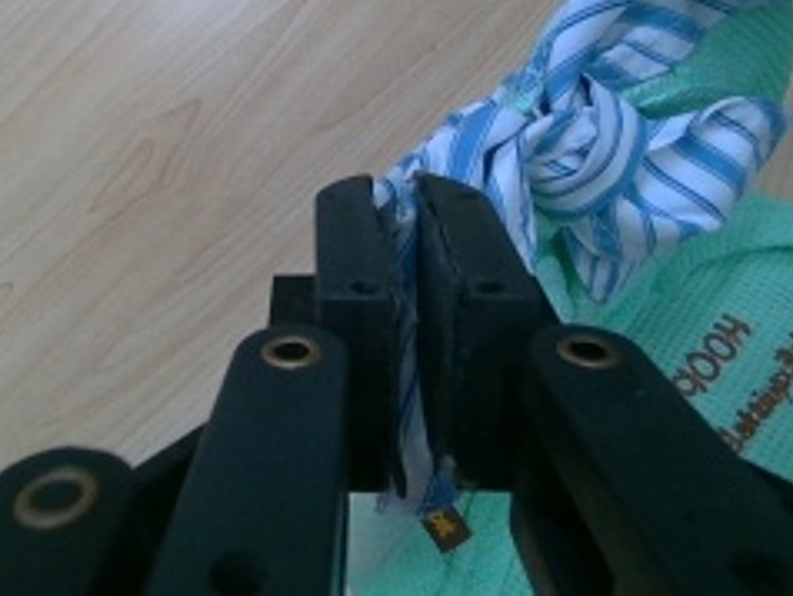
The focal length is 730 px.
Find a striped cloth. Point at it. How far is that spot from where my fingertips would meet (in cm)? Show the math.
Where the fingertips would meet: pixel (381, 244), depth ≈ 11.4 cm
Striped cloth: pixel (611, 178), depth ≈ 11.8 cm
Ahead = object depth - fingertip depth = 11.8 - 11.4 = 0.4 cm
Right of the fingertips ≈ 3.8 cm
Down from the fingertips ≈ -1.1 cm
Distance = √(ahead² + right² + down²) = √(0.4² + 3.8² + (-1.1)²) = 4.0 cm
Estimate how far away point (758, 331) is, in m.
0.212
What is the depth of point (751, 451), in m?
0.199
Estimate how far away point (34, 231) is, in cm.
27.0
